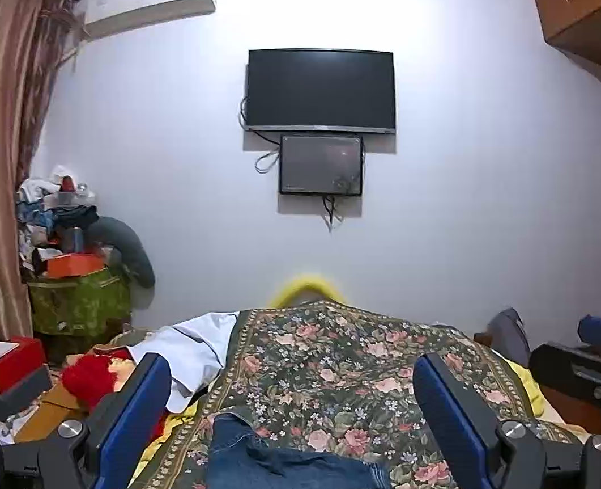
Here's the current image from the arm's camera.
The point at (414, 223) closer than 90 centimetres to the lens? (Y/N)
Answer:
N.
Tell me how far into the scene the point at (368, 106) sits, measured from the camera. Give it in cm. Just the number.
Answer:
161.0
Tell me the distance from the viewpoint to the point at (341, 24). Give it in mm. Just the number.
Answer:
1612
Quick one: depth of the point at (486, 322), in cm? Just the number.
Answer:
178.0
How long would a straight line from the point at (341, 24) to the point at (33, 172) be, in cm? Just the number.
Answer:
204.8
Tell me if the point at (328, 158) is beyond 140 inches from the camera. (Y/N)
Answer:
N.
